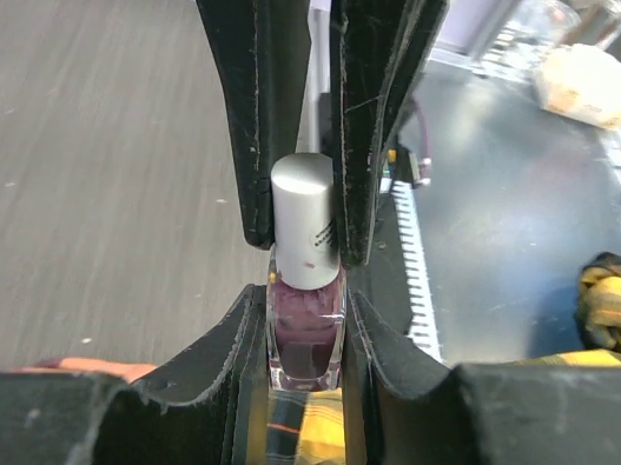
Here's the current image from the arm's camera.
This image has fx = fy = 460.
Tell me whether the spot at (226, 418) is closer to the camera than the small polish bottle at (304, 345). Yes or no? -> yes
Relative to the camera, is the spot at (595, 19) farther off than the spot at (228, 225)? Yes or no? -> yes
What's the range from the camera to the spot at (568, 307)? Measure in centimetres. Just the number. -> 53.0
Determine the distance from the spot at (595, 19) to the spot at (117, 350). Measure in centimetres. Just the number. -> 83.3
How far from the camera would you say the spot at (448, 118) is? Measure in centimetres. Just the number. -> 67.2
Give the depth of the spot at (117, 350) relative to the camera. Measure in centimetres. Just the number. -> 37.0
Tell me how far into the scene the spot at (372, 394) sits, measured from the camera. Measure in centimetres. Just the number. -> 7.1
